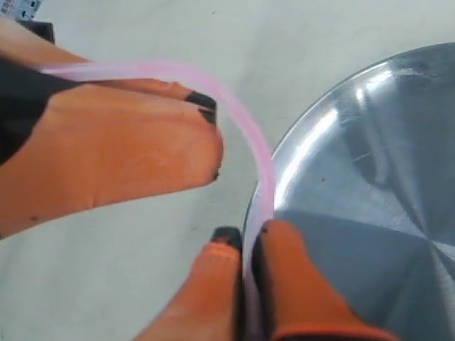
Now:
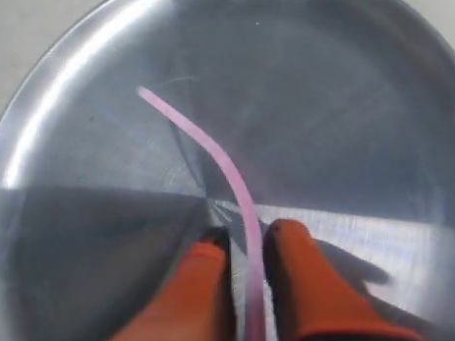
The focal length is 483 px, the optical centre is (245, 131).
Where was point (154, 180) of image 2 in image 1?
[381, 225]
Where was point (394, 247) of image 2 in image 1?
out of view
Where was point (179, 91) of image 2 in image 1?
[394, 155]
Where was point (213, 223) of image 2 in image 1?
[435, 262]
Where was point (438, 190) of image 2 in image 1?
out of view
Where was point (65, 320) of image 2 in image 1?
hidden
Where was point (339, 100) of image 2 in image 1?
out of view
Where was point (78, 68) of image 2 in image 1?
[311, 142]
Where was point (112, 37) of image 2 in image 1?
[336, 117]
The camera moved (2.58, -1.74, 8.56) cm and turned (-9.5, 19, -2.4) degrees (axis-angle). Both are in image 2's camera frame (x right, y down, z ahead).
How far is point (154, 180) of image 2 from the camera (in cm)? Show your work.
Match in image 1: (381, 225)
Lens distortion: small
With the camera's turn undone = (381, 225) rotated by (9.5, -19, 2.4) degrees = (214, 143)
Disparity in x = 214 − 154 = 60 px
Pixels from centre = 214 − 245 = -31 px
Depth = (focal length × move right − pixels from centre × move ahead) / disparity = (483 × 2.58 − (-31) × 8.56) / 60 = (1246.14 − (-265.36)) / 60 = 1511.5 / 60 = 25.2 cm
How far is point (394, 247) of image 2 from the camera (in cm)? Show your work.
Match in image 1: out of view, so can't triangulate
Depth ≈ 21.3 cm
